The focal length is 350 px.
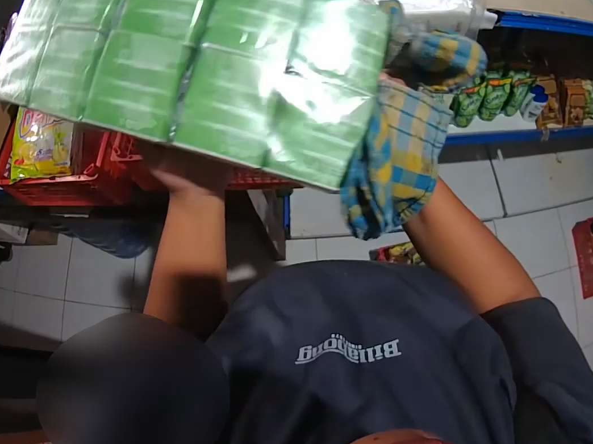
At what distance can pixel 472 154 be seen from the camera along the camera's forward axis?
126.6 centimetres

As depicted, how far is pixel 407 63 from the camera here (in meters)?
0.261

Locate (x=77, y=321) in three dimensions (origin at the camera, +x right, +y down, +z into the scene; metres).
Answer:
(-0.961, 0.492, 1.308)

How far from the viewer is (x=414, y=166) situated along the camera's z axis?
28.0 cm

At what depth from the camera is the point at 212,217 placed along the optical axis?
0.350 meters

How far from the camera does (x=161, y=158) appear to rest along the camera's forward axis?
30.4cm

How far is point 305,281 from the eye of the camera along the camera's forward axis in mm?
336

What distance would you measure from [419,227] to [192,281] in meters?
0.236

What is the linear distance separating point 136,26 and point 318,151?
171 mm

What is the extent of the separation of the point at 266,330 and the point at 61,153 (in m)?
0.579

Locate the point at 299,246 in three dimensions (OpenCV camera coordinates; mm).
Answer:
(12, 97, 1379)

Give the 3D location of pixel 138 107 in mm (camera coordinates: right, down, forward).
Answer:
(-114, -81, 224)

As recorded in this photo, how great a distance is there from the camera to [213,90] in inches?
9.08

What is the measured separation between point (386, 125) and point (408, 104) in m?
0.028

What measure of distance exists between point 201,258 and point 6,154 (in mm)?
671

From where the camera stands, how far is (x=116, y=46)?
21.4cm

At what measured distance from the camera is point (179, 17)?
21.3 centimetres
